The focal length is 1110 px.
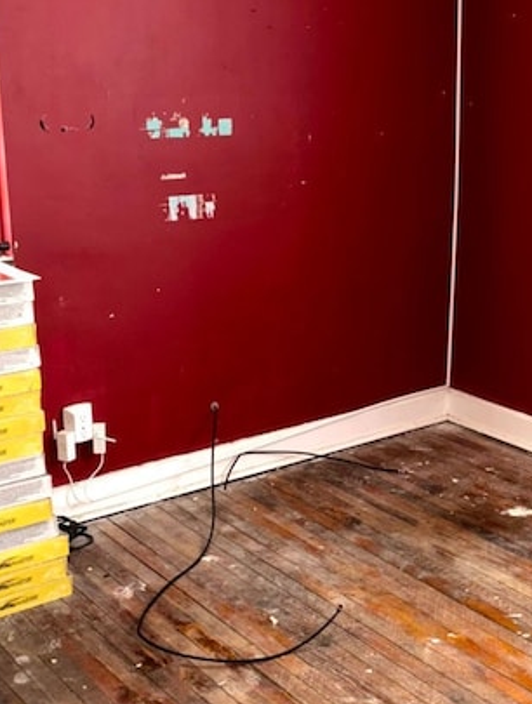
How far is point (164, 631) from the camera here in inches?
121

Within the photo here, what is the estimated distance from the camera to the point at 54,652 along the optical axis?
9.82 ft

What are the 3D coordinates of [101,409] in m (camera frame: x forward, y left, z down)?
(3.72, 0.54, 0.19)

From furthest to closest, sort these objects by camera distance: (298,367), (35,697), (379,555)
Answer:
(298,367), (379,555), (35,697)

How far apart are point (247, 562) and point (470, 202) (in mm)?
1816

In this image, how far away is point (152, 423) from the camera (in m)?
3.84

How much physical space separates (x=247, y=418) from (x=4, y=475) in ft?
3.86

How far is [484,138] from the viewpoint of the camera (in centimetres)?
432

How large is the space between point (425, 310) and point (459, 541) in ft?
4.06

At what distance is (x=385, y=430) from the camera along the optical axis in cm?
451

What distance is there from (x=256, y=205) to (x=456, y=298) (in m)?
1.10

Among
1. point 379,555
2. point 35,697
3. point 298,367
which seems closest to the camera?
point 35,697

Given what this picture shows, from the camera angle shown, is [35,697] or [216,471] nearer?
[35,697]

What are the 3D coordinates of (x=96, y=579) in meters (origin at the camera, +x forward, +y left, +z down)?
(3.38, 0.50, 0.68)

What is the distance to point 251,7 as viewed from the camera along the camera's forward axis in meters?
3.77

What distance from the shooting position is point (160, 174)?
12.1ft

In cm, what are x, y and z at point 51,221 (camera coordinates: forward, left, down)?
(349, 66, -40)

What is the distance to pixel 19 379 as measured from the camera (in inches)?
122

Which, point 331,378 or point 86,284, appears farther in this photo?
point 331,378

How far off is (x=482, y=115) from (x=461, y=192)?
0.33m

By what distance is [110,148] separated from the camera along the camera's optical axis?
356cm

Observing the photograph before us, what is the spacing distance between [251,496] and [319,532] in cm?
37
